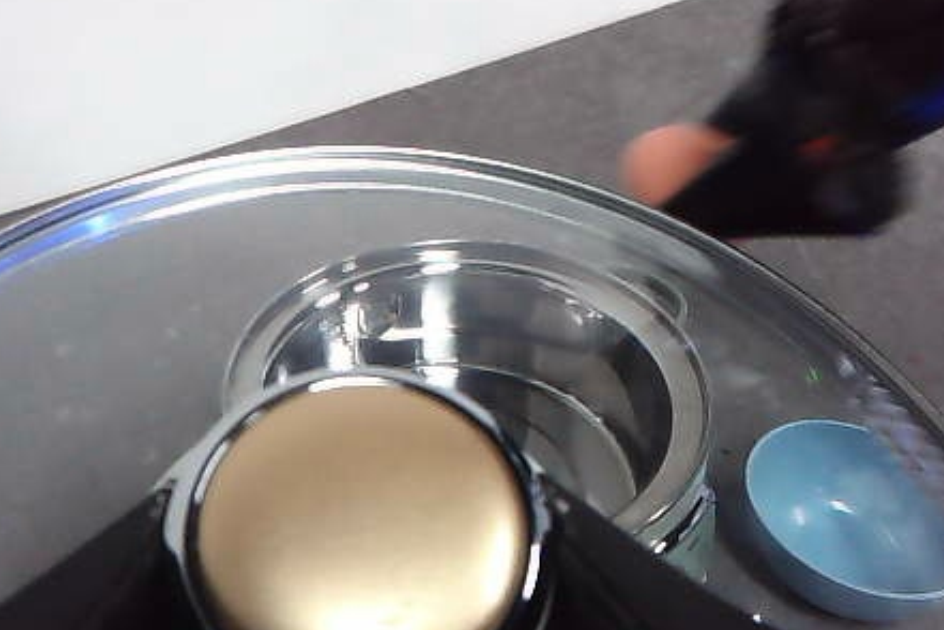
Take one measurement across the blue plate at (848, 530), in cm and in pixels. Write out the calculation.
Real span ≈ 11.2 cm
Edge pixels: (768, 433), (914, 609)
Apparent span = √((914 − 768)² + (609 − 433)²) = 229 px
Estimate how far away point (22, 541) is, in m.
0.588
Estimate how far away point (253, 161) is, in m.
0.207
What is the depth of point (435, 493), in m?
0.103
